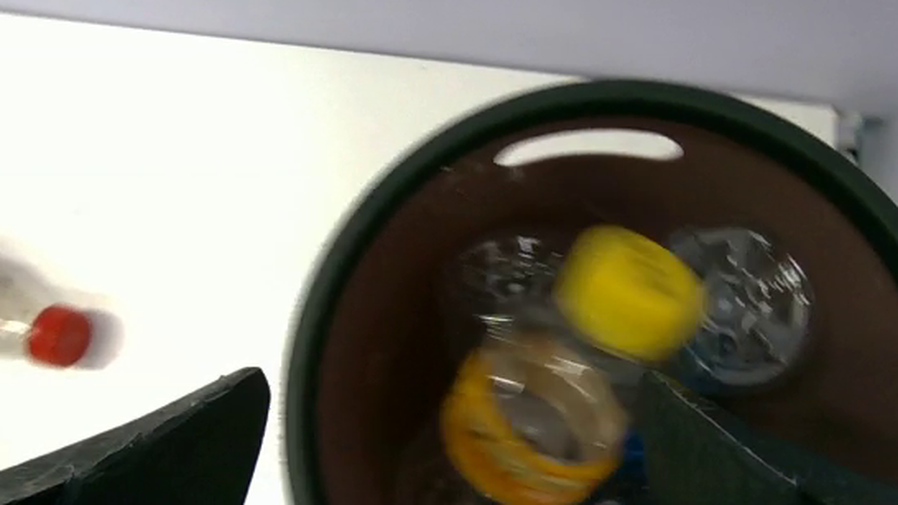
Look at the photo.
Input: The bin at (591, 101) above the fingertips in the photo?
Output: Yes.
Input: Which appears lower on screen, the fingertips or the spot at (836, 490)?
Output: In the image, the spot at (836, 490) appears lower than the fingertips.
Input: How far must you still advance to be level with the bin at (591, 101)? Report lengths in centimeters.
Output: Roughly 9.2 cm ahead of the tips.
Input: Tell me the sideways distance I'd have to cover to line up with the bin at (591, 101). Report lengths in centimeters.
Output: Roughly 4.1 cm right.
